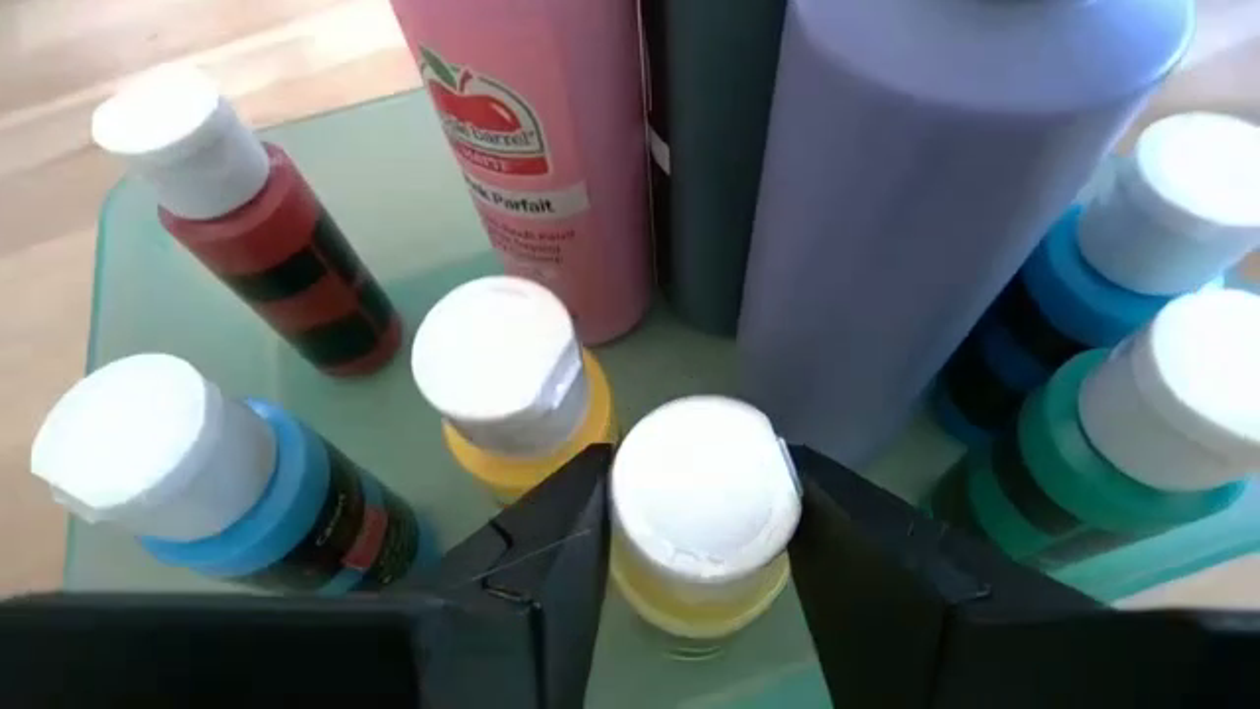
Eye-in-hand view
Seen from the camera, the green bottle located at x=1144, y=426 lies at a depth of 10.0 cm.
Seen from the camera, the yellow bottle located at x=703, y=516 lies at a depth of 8.8 cm.
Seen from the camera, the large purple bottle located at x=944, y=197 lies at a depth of 8.6 cm.
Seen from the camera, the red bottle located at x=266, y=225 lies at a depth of 15.7 cm.
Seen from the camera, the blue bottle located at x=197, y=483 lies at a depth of 10.2 cm.
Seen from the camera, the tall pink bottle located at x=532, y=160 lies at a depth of 14.1 cm.
